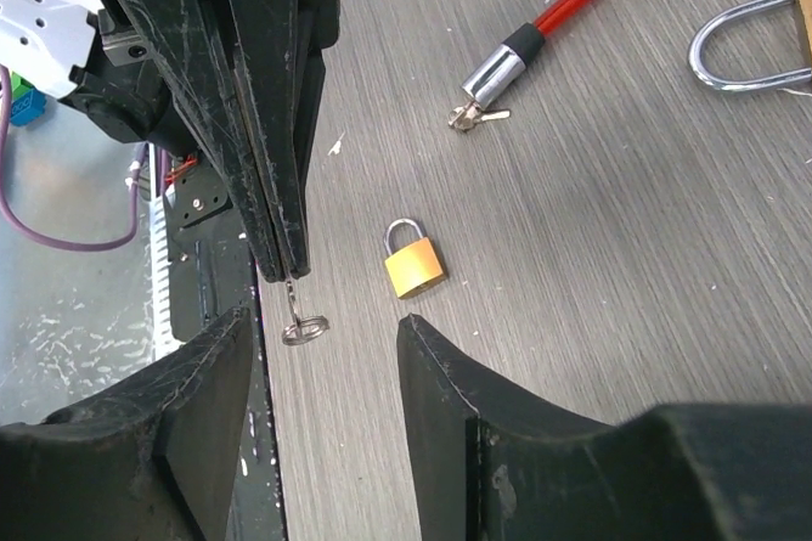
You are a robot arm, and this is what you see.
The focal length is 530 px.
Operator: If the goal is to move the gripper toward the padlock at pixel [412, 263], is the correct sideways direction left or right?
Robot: right
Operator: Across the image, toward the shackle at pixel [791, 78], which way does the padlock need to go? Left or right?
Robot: right
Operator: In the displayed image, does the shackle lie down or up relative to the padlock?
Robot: up
